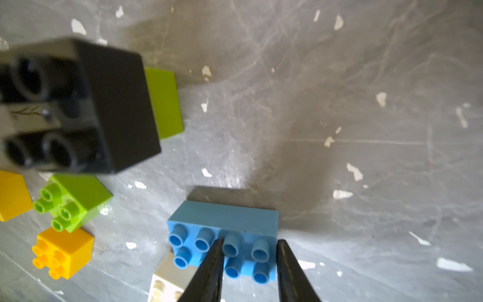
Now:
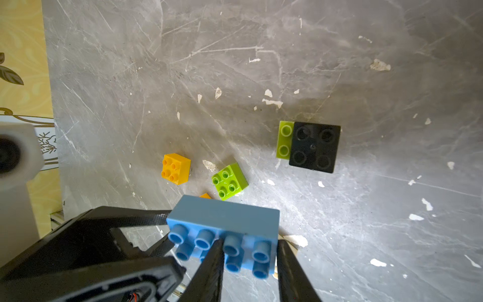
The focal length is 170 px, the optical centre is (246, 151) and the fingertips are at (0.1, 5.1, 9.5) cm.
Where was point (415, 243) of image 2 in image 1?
[346, 230]
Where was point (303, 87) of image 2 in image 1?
[126, 1]
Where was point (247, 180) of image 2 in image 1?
[109, 190]
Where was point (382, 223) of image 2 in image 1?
[300, 211]
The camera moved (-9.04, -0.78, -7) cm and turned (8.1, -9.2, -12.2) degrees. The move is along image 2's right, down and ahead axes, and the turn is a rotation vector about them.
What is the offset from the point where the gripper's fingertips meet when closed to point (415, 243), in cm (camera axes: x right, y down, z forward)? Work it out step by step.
Same point in image 1: (346, 230)
Lens distortion: small
With the camera's turn undone = (346, 230) rotated by (-8.1, 9.2, 12.2) degrees = (372, 301)
Shift in y = 301 − 243 = 58 px
Pixels from centre = 301 − 151 = 150 px
Depth = (focal length × move down − pixels from centre × move ahead) ÷ shift = (170 × (-0.78) − 150 × (-7)) ÷ 58 = (-132.6 − (-1050)) ÷ 58 = 917.4 ÷ 58 = 15.8 cm
Right of the camera ≈ 15.7 cm
Down from the camera ≈ 8.0 cm
Offset = (right, down, depth) − fingertips = (15.7, 8.0, 15.8) − (0.1, 5.1, 9.5) = (15.6, 2.9, 6.3) cm
Would closing now pinch that exact spot? no
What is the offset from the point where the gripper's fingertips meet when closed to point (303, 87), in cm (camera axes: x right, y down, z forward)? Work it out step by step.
Same point in image 1: (126, 1)
Lens distortion: small
With the camera's turn undone = (126, 1) rotated by (-8.1, 9.2, 12.2) degrees = (198, 33)
Shift in x = 198 − 303 = -105 px
Pixels from centre = 198 − 246 = -48 px
Depth = (focal length × move right − pixels from centre × move ahead) ÷ shift = (170 × (-9.04) − (-48) × (-7)) ÷ (-105) = (-1536.8 − 336) ÷ (-105) = -1872.8 ÷ (-105) = 17.8 cm
Right of the camera ≈ 5.9 cm
Down from the camera ≈ -6.3 cm
Offset = (right, down, depth) − fingertips = (5.9, -6.3, 17.8) − (0.1, 5.1, 9.5) = (5.8, -11.4, 8.3) cm
Would closing now pinch that exact spot? no
